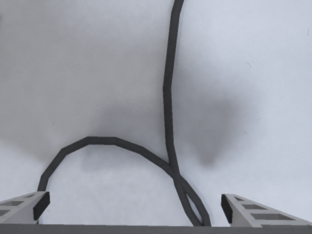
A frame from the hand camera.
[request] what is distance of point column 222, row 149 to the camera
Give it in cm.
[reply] 17.3
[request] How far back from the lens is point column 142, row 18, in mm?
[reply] 159
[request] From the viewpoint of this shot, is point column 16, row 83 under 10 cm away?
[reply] no
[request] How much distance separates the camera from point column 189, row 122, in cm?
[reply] 17.0
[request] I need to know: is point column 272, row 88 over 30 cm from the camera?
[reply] no
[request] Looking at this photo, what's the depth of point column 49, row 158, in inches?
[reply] 6.9
